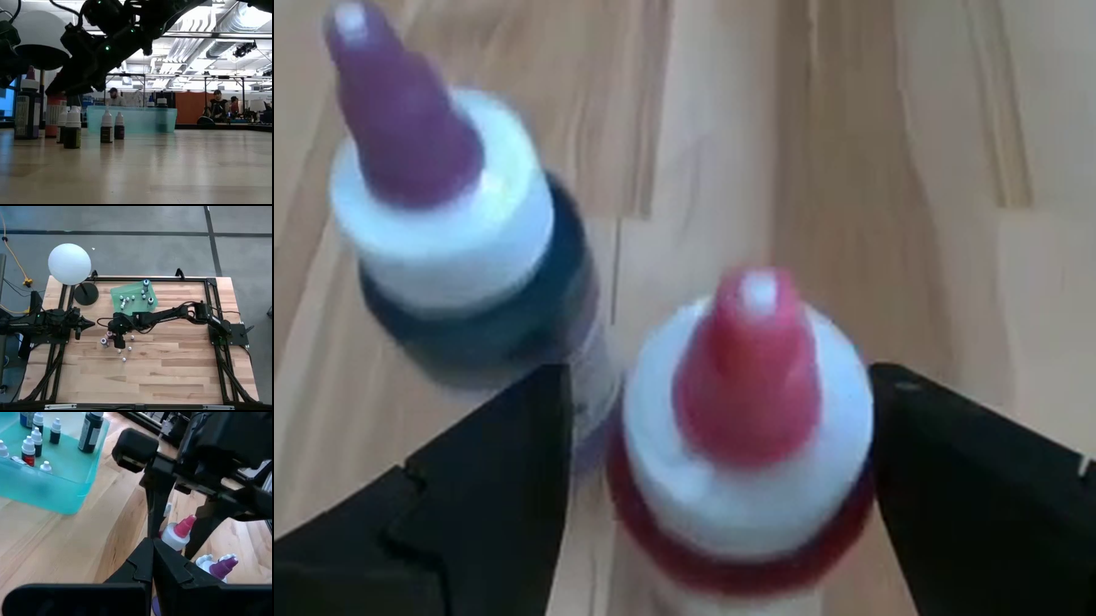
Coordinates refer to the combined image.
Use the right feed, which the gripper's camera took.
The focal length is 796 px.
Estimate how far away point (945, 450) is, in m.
0.08
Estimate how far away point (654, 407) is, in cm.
9.2
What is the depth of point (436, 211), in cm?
10.0
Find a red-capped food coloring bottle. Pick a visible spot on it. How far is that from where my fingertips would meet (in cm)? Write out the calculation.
Where the fingertips would meet: pixel (724, 395), depth ≈ 10.9 cm
Red-capped food coloring bottle: pixel (742, 428), depth ≈ 8.3 cm
Forward = object depth - fingertip depth = 8.3 - 10.9 = -2.6 cm
Right of the fingertips ≈ -0.1 cm
Down from the fingertips ≈ -0.1 cm
Total distance = √(forward² + right² + down²) = √((-2.6)² + (-0.1)² + (-0.1)²) = 2.6 cm
